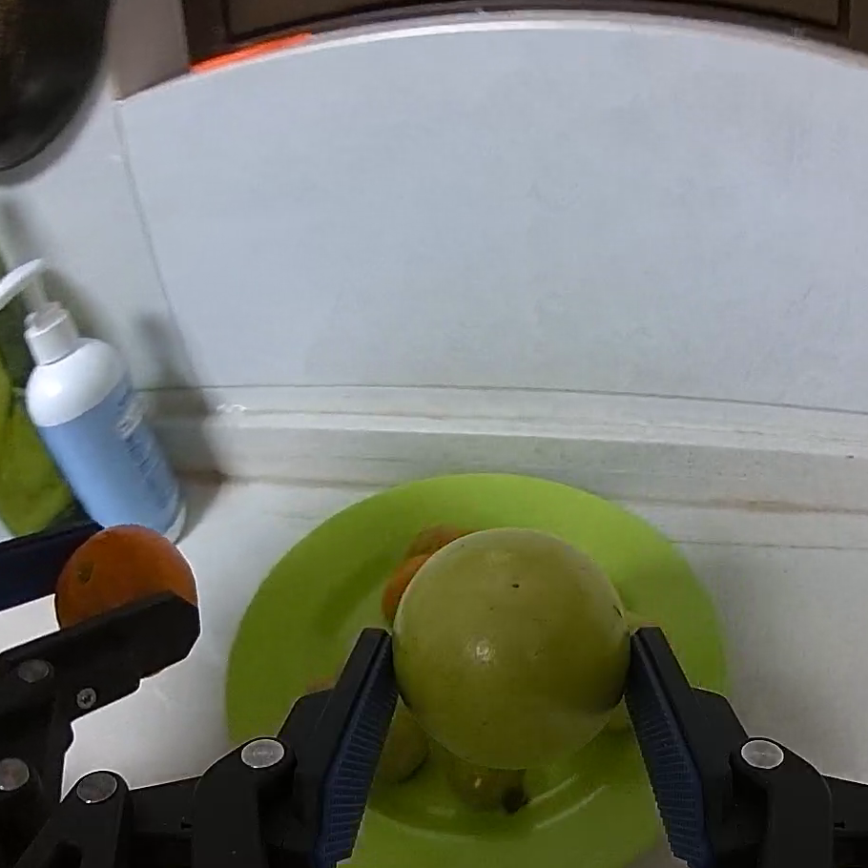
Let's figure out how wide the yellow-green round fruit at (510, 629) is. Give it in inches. Around 1.7 in
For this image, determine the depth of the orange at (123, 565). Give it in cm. Around 12.1 cm
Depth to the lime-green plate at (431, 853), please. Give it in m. Around 0.186 m
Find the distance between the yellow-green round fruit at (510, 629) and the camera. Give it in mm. Around 98 mm
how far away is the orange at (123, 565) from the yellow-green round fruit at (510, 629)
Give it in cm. Around 9.8 cm
